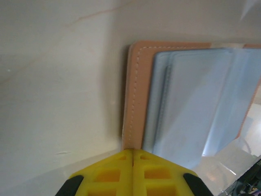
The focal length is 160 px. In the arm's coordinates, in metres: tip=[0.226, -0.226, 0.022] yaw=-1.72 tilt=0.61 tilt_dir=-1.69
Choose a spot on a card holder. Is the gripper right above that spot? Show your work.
Card holder: at (137, 102)
Where the gripper would land: (128, 152)
Offset right in the image ≈ 0.002 m
Offset up in the image ≈ 0.035 m
Image right, in the arm's axes = (cos(yaw), sin(yaw)) = (cos(-1.72), sin(-1.72)) = (-0.149, -0.989)
Image up, in the arm's axes = (-sin(yaw), cos(yaw)) = (0.989, -0.149)
Move = offset right × image right + offset up × image up = 0.002 × (-0.149, -0.989) + 0.035 × (0.989, -0.149) = (0.034, -0.007) m
Target = tip + move = (0.226, -0.226) + (0.034, -0.007) = (0.260, -0.233) m
Length of the move = √(0.034² + (-0.007)²) = 0.035 m
Lined up (within 0.02 m)? 0.035 ≥ 0.02, so no
